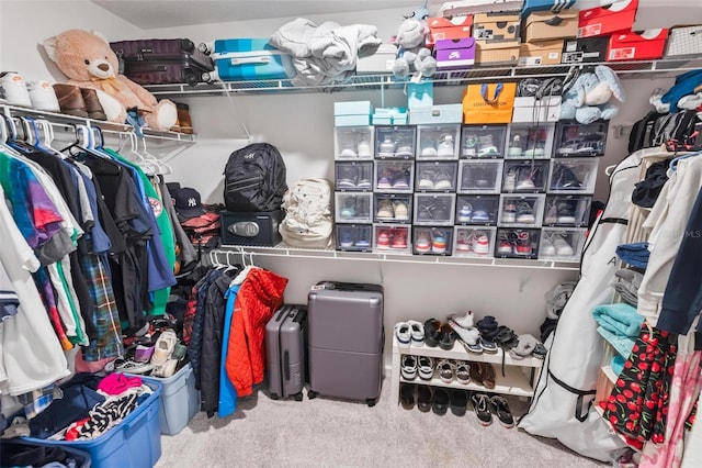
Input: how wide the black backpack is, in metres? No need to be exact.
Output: 0.4 m
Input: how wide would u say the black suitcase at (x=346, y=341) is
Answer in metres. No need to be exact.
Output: 0.5 m
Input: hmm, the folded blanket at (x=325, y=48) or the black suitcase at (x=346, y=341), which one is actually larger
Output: The black suitcase
